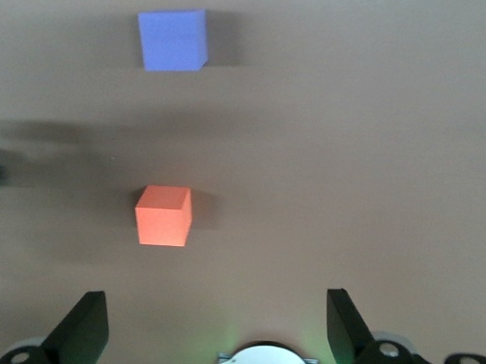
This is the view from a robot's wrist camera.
Which side border of the image, left or right, has less space between it and the orange block at pixel (163, 210)?
left
Would a small move of the gripper to the camera's left take it farther from the blue block at pixel (174, 36)?
no
